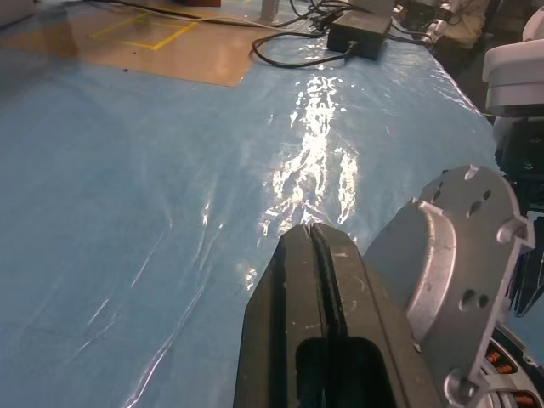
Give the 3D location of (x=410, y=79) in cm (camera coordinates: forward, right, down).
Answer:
(52.3, 21.8, -20.3)

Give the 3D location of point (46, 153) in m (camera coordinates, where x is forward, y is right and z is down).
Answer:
(0.278, -0.192, -0.046)

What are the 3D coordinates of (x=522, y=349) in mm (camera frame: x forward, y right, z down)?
(149, 113, 64)

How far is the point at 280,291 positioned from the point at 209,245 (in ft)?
0.510

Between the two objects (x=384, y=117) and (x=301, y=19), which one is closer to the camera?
(x=384, y=117)

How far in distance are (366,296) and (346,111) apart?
36.6cm

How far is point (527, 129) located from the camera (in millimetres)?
168

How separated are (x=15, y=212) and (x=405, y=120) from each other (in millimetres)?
395

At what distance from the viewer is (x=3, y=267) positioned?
19.0 cm

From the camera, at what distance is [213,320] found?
0.585 ft

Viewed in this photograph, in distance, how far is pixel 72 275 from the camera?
190 mm

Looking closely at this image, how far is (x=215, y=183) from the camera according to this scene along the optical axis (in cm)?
26.9

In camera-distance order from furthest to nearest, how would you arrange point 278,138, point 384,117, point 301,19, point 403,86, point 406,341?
point 301,19 > point 403,86 > point 384,117 > point 278,138 > point 406,341

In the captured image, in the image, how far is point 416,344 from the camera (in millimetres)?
61

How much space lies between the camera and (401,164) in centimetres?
32.1

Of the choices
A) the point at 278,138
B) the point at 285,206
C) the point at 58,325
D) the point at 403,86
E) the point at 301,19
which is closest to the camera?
the point at 58,325

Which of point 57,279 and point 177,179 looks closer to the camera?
point 57,279

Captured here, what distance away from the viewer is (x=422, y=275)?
0.092m

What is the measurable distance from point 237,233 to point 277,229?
0.028 meters

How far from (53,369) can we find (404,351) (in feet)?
0.533

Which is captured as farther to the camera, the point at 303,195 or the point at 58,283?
the point at 303,195

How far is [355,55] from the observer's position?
564 millimetres

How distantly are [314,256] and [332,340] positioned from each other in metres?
0.021
